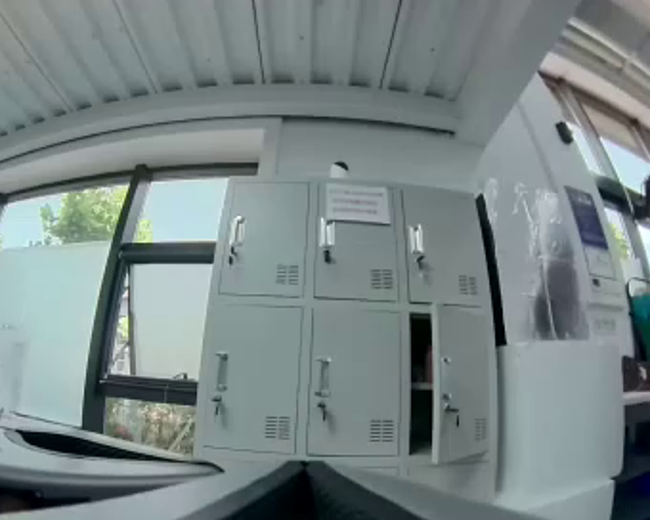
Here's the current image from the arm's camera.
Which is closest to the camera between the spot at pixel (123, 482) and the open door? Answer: The spot at pixel (123, 482).
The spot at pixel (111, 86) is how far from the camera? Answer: ~1.62 m.
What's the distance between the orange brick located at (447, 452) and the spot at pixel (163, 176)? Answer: I'd need a view that shows the orange brick, and this one doesn't.
